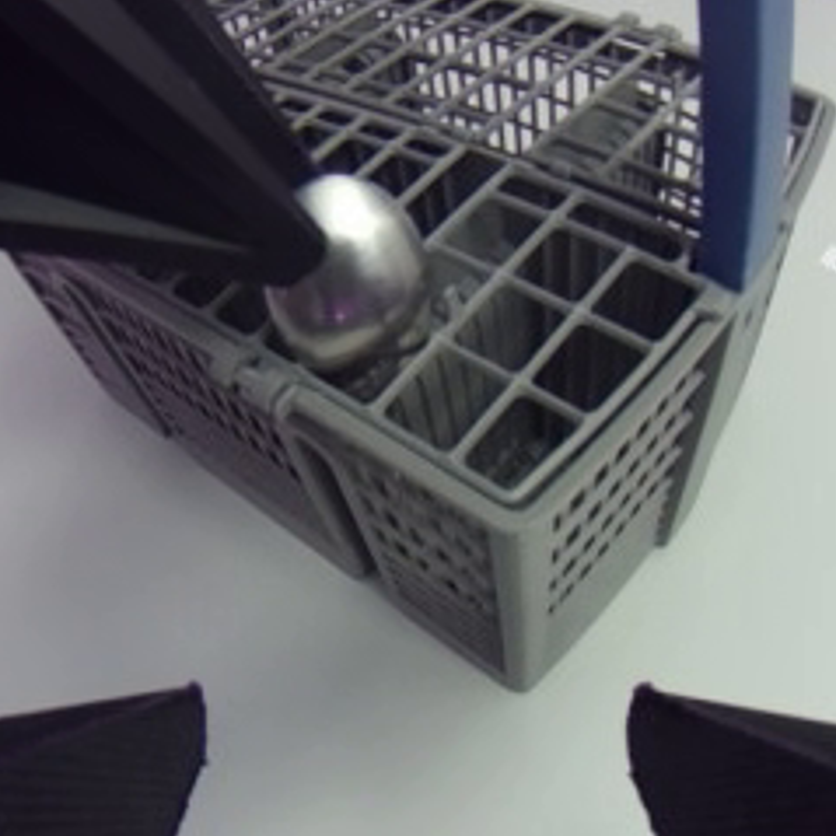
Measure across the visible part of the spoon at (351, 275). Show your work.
True span ≈ 3.4 cm
Edges: (321, 369), (380, 186)
Span in the image = √((380 − 321)² + (369 − 186)²) = 192 px
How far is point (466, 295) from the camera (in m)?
0.15
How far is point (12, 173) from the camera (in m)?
0.09
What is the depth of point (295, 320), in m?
0.13
